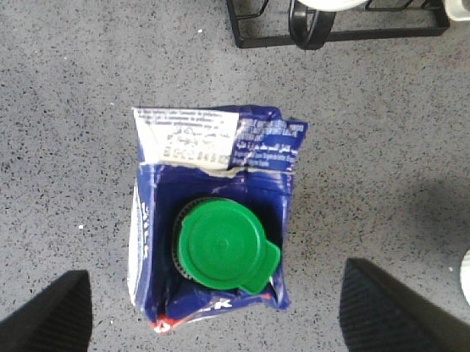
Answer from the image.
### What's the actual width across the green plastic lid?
I'd estimate 3.8 cm.

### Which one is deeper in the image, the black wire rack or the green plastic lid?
I think the black wire rack.

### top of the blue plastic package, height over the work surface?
It reaches 20.8 cm.

